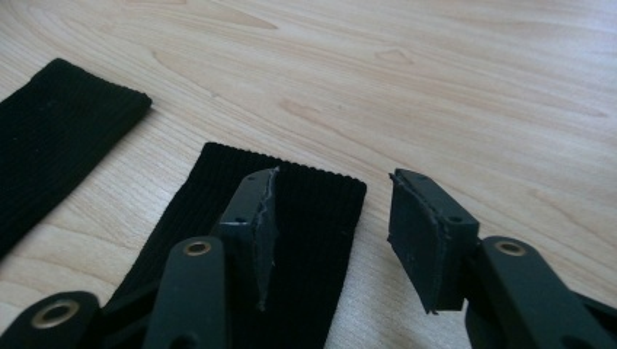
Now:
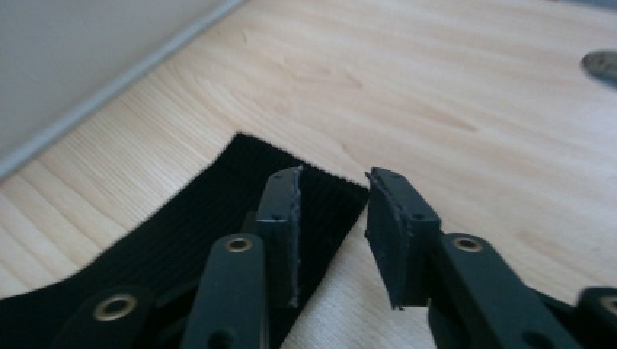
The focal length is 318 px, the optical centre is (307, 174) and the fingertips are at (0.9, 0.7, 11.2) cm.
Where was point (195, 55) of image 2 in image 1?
out of view
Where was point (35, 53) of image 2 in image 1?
out of view
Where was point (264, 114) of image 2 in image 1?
[88, 33]
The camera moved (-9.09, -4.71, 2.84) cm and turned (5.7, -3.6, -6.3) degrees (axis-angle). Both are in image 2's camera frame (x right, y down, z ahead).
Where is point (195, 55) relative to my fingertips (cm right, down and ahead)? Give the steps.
In image 1: out of view, so can't triangulate
Depth by eye ≈ 22.9 cm
Right of the camera = (x - centre x) × depth / focal length = (195 - 307) × 22.9 / 318 = -8.1 cm
Down from the camera = (y - centre y) × depth / focal length = (55 - 174) × 22.9 / 318 = -8.6 cm
Offset = (right, down, depth) - fingertips = (-8.1, -8.6, 22.9) - (0.9, 0.7, 11.2) = (-9.0, -9.3, 11.7) cm
Between the fingers? no
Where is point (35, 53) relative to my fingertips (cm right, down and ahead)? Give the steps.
In image 1: out of view, so can't triangulate
Depth by eye ≈ 15.8 cm
Right of the camera ≈ -13.7 cm
Down from the camera ≈ -6.1 cm
Offset = (right, down, depth) - fingertips = (-13.7, -6.1, 15.8) - (0.9, 0.7, 11.2) = (-14.6, -6.8, 4.6) cm
Between the fingers? no
